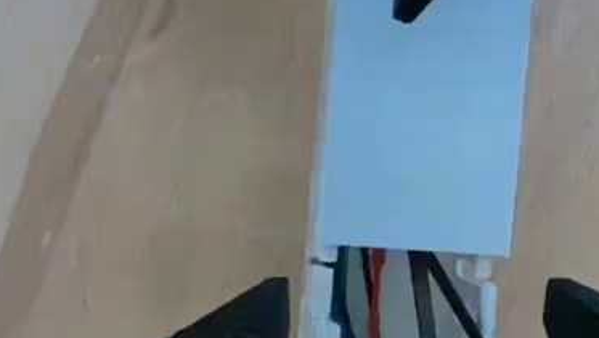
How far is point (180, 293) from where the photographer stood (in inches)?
7.20

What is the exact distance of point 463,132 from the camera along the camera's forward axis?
0.132 meters

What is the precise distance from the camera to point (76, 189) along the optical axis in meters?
0.183

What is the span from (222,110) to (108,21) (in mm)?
47

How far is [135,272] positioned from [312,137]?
77 millimetres

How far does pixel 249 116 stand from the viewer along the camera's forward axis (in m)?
0.189

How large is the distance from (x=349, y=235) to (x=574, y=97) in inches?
5.02

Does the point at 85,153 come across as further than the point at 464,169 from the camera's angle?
Yes

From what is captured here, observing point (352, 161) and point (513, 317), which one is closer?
point (352, 161)

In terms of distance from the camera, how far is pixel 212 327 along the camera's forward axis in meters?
0.078

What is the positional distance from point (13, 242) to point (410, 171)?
13.3 centimetres

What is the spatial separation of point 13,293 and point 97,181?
0.149ft

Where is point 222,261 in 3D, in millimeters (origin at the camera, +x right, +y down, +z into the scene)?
(-27, 33, 185)

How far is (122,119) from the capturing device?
18.5cm

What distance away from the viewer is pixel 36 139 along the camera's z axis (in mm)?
183

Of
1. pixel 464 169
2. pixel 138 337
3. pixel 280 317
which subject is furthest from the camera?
pixel 138 337

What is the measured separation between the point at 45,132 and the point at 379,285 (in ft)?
0.407

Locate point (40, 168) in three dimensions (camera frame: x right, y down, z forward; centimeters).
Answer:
(-8.5, 0.0, 18.2)

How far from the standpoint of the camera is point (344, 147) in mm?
133

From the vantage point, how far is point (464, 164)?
131 millimetres

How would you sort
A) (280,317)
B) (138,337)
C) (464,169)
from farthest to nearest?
(138,337) → (464,169) → (280,317)

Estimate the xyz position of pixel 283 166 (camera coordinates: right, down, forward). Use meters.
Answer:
(-0.005, -0.001, 0.189)
